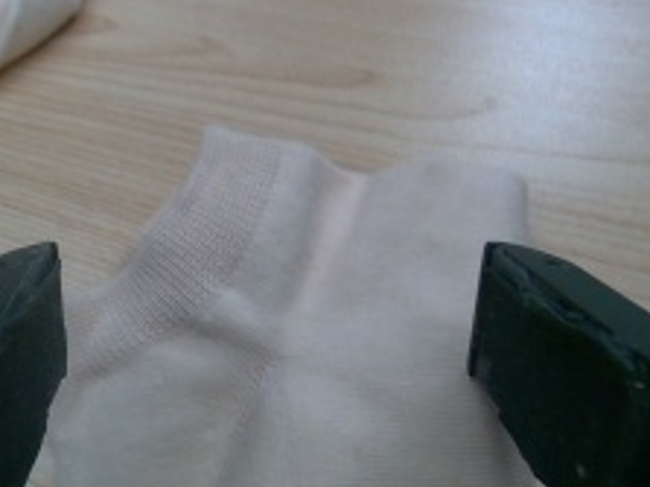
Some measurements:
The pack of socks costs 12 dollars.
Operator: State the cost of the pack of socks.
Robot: 12 dollars
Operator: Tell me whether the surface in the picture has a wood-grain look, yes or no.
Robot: Yes, the surface has a wood-grain look.
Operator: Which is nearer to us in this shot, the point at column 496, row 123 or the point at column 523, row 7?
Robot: point at column 496, row 123
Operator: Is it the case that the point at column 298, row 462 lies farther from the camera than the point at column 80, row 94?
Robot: no
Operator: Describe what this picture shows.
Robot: A pale pinkish knitted fabric item, likely a sock, lies on a light wood-grain surface between two dark gripper fingers.
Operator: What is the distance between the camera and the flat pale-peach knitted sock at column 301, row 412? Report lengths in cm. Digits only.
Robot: 11.1
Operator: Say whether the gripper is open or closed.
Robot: The gripper is open.
